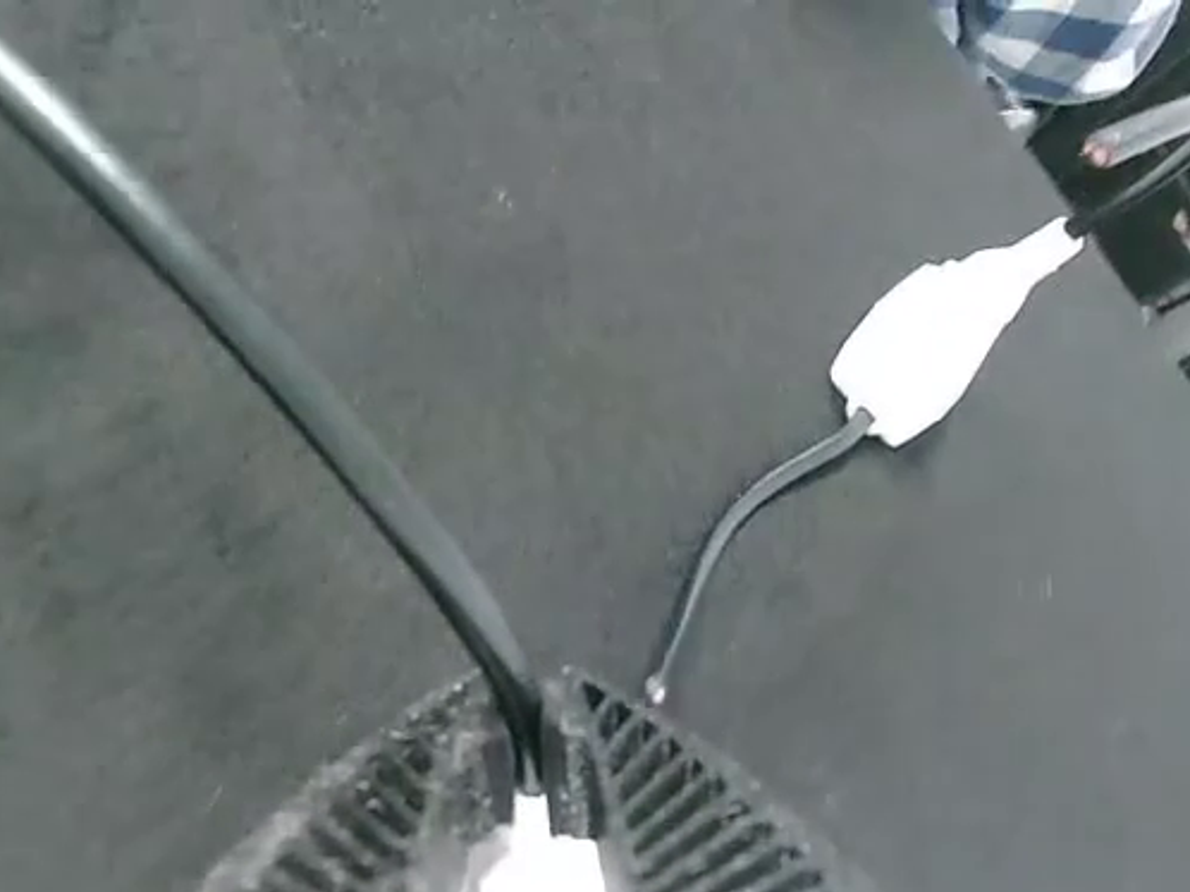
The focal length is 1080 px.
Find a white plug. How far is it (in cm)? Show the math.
Pixel: (909, 359)
Edge pixels: (908, 278), (990, 345)
Size in the image = √((990 − 908)² + (345 − 278)²) = 106 px
True size ≈ 2.8 cm
Depth = focal length × true size ÷ size in the image = 1080 × 2.8 ÷ 106 = 28.5 cm
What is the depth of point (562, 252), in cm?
24.7
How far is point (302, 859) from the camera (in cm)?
9.7
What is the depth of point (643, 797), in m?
0.109
